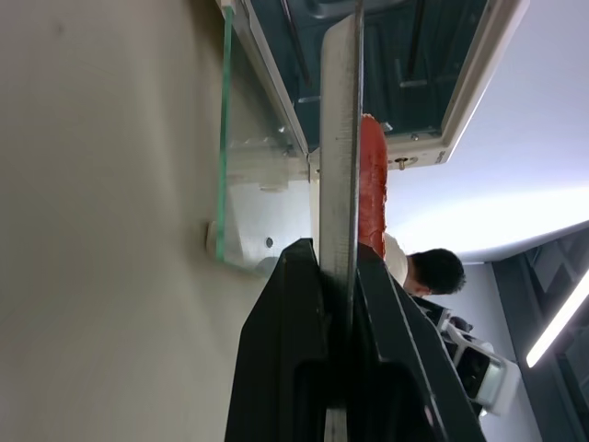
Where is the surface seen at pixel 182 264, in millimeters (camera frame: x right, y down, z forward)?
(-55, 21, 182)

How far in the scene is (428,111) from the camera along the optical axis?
366 mm

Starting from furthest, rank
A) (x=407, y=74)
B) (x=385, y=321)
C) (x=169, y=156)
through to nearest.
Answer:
(x=407, y=74) > (x=169, y=156) > (x=385, y=321)

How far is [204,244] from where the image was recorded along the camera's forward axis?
201mm

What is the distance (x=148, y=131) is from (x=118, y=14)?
49mm

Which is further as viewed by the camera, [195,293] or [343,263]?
[195,293]

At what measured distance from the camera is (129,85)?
15.5cm

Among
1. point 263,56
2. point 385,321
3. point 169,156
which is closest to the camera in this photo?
point 385,321

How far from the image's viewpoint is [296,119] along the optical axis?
0.349m

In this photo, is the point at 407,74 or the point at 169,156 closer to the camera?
the point at 169,156

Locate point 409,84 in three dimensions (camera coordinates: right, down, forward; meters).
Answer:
(0.122, -0.143, 0.372)

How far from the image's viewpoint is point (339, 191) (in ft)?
0.226

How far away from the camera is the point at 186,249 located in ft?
0.608

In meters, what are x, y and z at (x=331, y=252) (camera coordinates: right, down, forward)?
(0.008, 0.006, 0.070)

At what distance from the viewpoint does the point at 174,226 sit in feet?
0.582

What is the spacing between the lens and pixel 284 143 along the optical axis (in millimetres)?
331

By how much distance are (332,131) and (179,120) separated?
13.7 cm

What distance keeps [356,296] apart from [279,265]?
1.8cm

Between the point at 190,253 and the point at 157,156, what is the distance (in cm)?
5.2

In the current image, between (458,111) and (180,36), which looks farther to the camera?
(458,111)

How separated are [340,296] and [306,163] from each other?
34.3 cm

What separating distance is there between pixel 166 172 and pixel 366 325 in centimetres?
14.0

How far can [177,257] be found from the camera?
179mm
